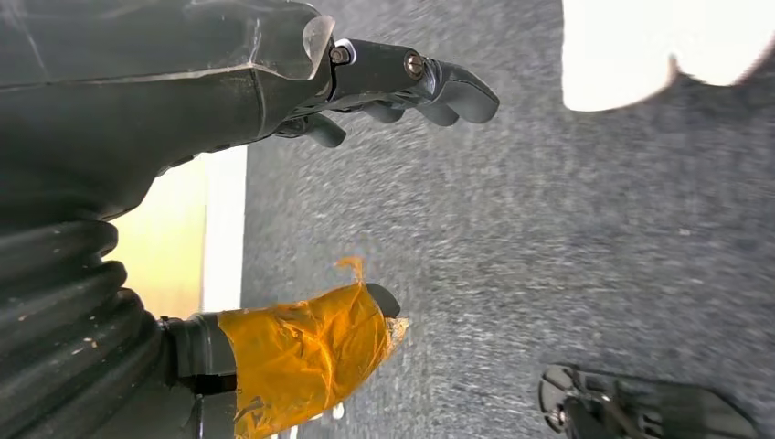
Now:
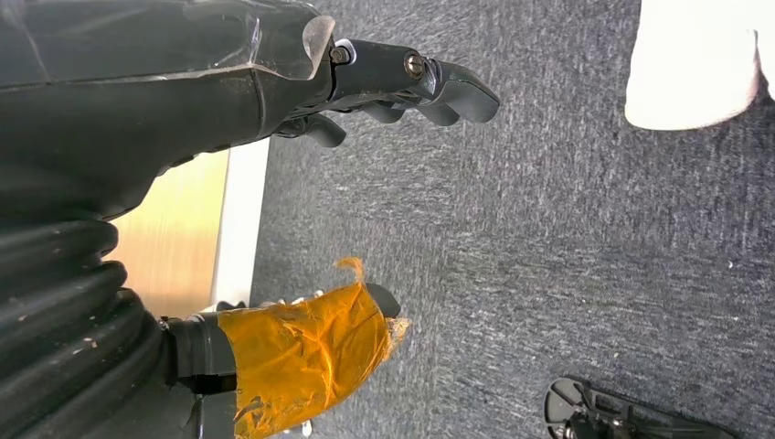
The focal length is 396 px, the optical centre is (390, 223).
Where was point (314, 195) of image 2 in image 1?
[294, 226]
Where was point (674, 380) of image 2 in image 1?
[652, 349]
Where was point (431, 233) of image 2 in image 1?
[411, 246]
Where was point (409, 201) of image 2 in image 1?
[386, 218]
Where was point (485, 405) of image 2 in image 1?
[483, 407]
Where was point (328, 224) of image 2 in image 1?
[310, 253]
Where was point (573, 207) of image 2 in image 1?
[539, 200]
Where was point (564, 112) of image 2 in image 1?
[518, 115]
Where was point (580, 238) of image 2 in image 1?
[548, 228]
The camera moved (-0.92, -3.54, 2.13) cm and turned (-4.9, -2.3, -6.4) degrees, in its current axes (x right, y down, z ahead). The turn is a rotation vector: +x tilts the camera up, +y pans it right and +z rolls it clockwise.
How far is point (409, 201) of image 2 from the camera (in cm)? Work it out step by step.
Same point in image 1: (386, 218)
Lens distortion: small
Corrected for the turn = (386, 218) rotated by (4.9, 2.3, 6.4) degrees = (404, 185)
Shift in y = 185 − 201 = -16 px
Pixels from centre = 185 − 223 = -38 px
Depth = (focal length × move down − pixels from centre × move ahead) / shift = (396 × (-3.54) − (-38) × 2.13) / (-16) = (-1401.84 − (-80.94)) / (-16) = -1320.9 / (-16) = 82.6 cm
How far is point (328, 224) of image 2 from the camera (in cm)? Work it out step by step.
Same point in image 1: (310, 253)
Lens distortion: small
Corrected for the turn = (310, 253) rotated by (4.9, 2.3, 6.4) degrees = (326, 211)
Shift in y = 211 − 224 = -13 px
Pixels from centre = 211 − 223 = -12 px
Depth = (focal length × move down − pixels from centre × move ahead) / shift = (396 × (-3.54) − (-12) × 2.13) / (-13) = (-1401.84 − (-25.56)) / (-13) = -1376.28 / (-13) = 105.9 cm
